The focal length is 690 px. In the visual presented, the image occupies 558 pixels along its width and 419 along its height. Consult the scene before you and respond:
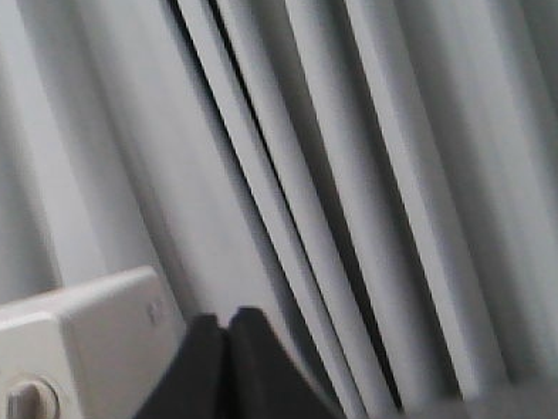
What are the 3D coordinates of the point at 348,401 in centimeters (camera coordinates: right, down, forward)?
(6.8, 19.0, 71.2)

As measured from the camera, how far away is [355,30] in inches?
28.22

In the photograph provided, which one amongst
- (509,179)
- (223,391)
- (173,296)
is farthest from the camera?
(173,296)

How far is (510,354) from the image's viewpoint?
723 millimetres

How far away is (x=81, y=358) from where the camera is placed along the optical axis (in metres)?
0.41

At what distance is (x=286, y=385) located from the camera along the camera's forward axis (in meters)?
0.09

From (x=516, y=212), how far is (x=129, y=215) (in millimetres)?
393

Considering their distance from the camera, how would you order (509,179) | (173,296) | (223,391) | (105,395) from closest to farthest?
(223,391), (105,395), (509,179), (173,296)

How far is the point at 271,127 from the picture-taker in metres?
0.72

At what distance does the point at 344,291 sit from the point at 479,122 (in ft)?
0.71

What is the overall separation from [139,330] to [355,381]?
0.937 feet

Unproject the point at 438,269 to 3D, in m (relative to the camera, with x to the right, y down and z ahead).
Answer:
(0.156, 0.058, 0.704)

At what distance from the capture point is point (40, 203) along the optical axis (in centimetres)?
74.6

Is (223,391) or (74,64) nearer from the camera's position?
(223,391)

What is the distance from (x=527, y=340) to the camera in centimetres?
71.8

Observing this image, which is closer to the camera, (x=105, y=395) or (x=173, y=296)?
(x=105, y=395)

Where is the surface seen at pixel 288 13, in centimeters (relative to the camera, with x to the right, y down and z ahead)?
(1.1, -20.8, 73.2)

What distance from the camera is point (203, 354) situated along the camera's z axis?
0.10 m

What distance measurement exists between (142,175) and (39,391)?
375 mm

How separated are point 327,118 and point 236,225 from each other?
14.8 cm

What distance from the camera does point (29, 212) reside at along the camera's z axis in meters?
0.76

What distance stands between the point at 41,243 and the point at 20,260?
0.03 metres

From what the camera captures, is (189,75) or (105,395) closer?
(105,395)
